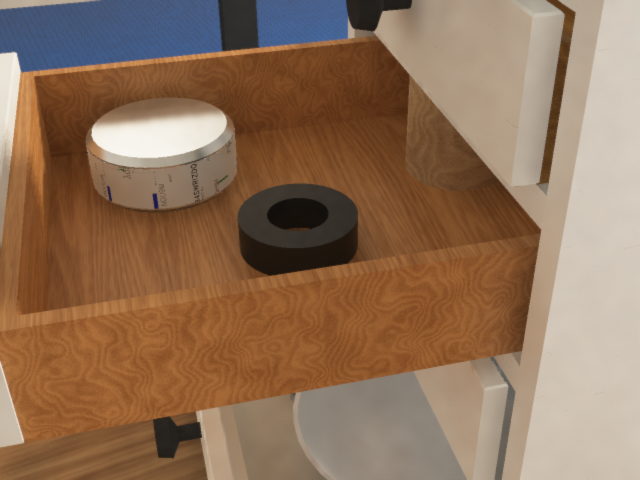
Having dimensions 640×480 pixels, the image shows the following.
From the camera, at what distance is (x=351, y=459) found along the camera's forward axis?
547 millimetres

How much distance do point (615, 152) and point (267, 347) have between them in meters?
0.153

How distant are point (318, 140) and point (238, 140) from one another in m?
0.052

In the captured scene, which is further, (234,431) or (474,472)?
(234,431)

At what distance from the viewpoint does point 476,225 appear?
46.4 cm

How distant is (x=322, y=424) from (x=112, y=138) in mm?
228

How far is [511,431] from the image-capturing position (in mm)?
394

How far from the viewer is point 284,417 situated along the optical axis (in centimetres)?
58.6

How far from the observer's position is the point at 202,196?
18.84 inches

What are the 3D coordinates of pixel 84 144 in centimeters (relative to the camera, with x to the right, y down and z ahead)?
(-14.8, -6.0, 53.5)

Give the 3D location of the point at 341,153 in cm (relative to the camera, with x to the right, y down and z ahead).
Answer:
(1.3, -5.4, 53.4)

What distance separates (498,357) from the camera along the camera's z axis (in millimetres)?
398

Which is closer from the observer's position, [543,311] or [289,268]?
[543,311]

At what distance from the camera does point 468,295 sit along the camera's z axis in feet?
1.171

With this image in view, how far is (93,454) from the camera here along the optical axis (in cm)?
58.5

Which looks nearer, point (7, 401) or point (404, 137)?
point (7, 401)

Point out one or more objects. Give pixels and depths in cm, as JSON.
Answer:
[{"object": "can", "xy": [162, 154], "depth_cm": 46.2}]

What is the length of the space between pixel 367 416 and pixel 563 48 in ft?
1.115
